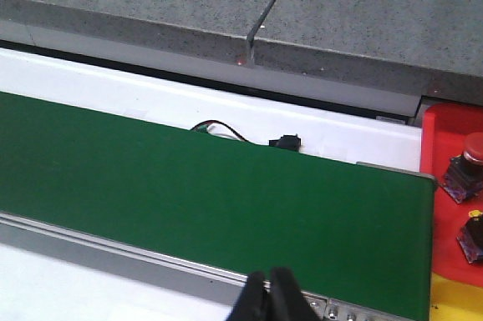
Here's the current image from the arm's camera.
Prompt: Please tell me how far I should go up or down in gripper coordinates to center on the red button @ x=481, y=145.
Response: 32 millimeters down

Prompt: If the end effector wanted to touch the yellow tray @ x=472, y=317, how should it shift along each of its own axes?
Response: 186 millimeters right, 172 millimeters down, 219 millimeters forward

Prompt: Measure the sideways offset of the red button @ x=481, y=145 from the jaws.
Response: 211 millimeters right

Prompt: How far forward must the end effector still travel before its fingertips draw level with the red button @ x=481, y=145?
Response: 308 millimeters

